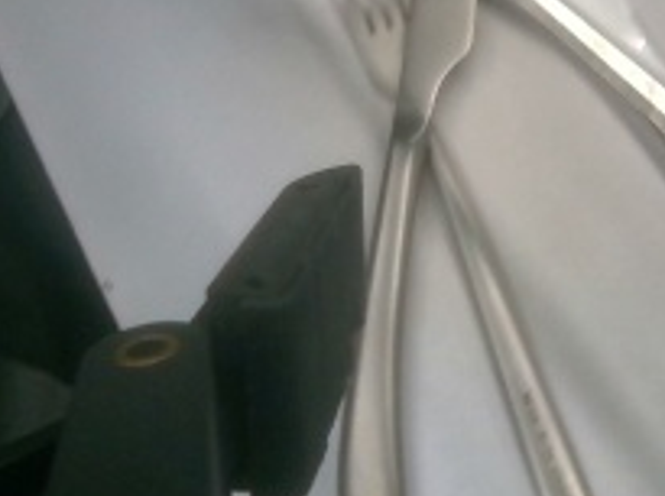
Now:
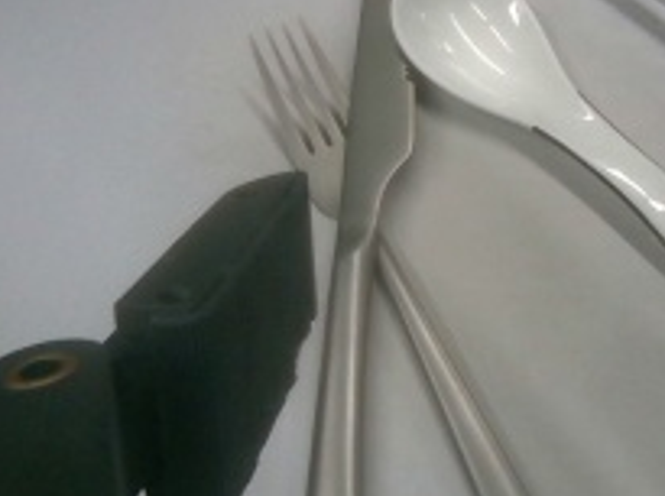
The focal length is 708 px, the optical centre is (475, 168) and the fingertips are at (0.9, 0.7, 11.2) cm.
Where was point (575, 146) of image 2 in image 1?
[620, 69]
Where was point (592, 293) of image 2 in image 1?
[613, 205]
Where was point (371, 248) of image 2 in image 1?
[424, 138]
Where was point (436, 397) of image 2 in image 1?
[468, 275]
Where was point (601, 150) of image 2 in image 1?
[642, 76]
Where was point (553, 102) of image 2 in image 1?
[607, 21]
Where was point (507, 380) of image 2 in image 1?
[530, 270]
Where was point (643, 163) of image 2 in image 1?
out of view
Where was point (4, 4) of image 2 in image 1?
out of view
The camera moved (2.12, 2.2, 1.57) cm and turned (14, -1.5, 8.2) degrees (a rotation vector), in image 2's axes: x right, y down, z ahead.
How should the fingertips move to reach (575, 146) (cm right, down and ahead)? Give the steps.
Match in image 1: (620, 69)
Lens distortion: small
With the camera's turn undone = (620, 69) rotated by (-14, 1.5, -8.2) degrees = (635, 221)
Parallax in y = 221 - 146 = 75 px
Pixels from centre = 221 - 168 = 53 px
Depth = (focal length * move down - pixels from centre * move ahead) / parallax = (708 * 2.2 - 53 * 1.57) / 75 = (1557.6 - 83.21) / 75 = 1474.39 / 75 = 19.7 cm
Right of the camera = (x - centre x) * depth / focal length = (575 - 475) * 19.7 / 708 = 2.8 cm
Down from the camera = (y - centre y) * depth / focal length = (146 - 168) * 19.7 / 708 = -0.6 cm
From the fingertips = (right, down, depth) - fingertips = (2.8, -0.6, 19.7) - (0.9, 0.7, 11.2) = (1.9, -1.3, 8.5) cm
Between the fingers? no
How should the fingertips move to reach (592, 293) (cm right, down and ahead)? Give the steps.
Match in image 1: (613, 205)
Lens distortion: small
With the camera's turn undone = (613, 205) rotated by (-14, 1.5, -8.2) degrees = (655, 362)
Parallax in y = 362 - 293 = 69 px
Pixels from centre = 362 - 168 = 194 px
Depth = (focal length * move down - pixels from centre * move ahead) / parallax = (708 * 2.2 - 194 * 1.57) / 69 = (1557.6 - 304.58) / 69 = 1253.02 / 69 = 18.2 cm
Right of the camera = (x - centre x) * depth / focal length = (592 - 475) * 18.2 / 708 = 3.0 cm
Down from the camera = (y - centre y) * depth / focal length = (293 - 168) * 18.2 / 708 = 3.2 cm
From the fingertips = (right, down, depth) - fingertips = (3.0, 3.2, 18.2) - (0.9, 0.7, 11.2) = (2.1, 2.5, 7.0) cm
Between the fingers? no
